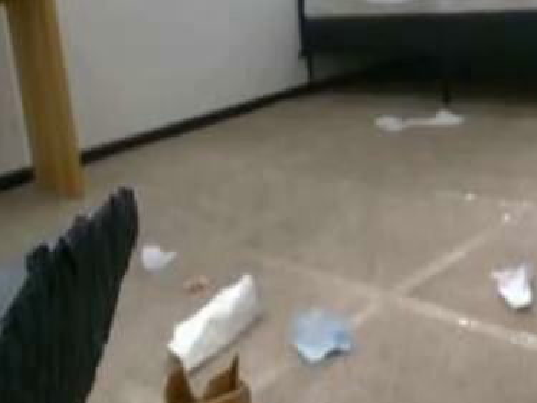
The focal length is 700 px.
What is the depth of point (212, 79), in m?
3.452
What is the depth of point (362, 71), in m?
4.101
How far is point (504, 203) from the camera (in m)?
1.978
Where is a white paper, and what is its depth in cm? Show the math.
Location: (235, 308)
Edge pixels: (177, 356), (257, 292)
Apparent size = √((257 - 177)² + (356 - 292)²) = 102 px
Actual size ≈ 22.0 cm
Depth = focal length · actual size / apparent size = 700 · 22.0 / 102 = 151.0 cm
